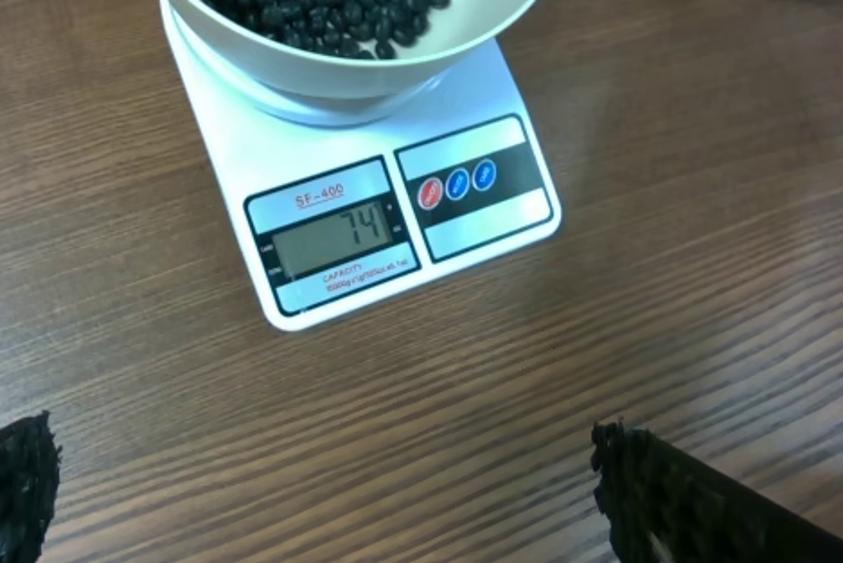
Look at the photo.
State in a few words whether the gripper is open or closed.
The gripper is open.

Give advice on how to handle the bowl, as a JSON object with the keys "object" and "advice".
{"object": "bowl", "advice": "Grip it gently by the rim and keep it level so the contents don't spill."}

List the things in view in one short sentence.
A white digital scale, a pale bowl of small black bean-like items, a brown wood-grain surface and two dark gripper fingers are in view.

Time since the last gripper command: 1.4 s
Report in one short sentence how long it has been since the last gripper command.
It has been 1.4 s since the last gripper command.

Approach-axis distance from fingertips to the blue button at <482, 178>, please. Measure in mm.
192

